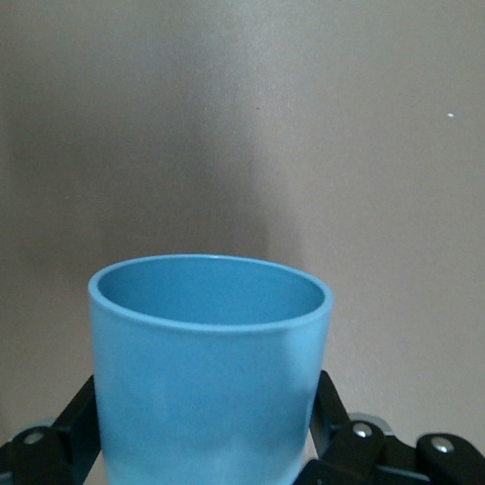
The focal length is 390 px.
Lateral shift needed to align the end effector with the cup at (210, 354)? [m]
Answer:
Right by 0.004 m.
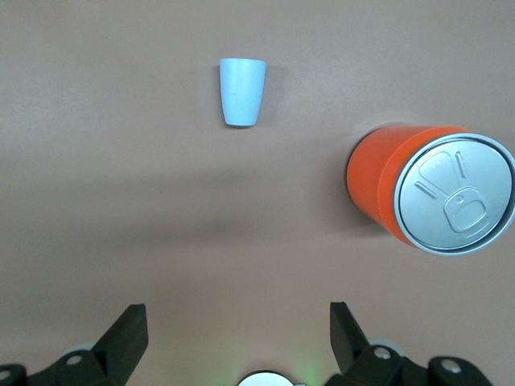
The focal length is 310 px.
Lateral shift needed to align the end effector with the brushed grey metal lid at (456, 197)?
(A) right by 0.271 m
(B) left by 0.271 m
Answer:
A
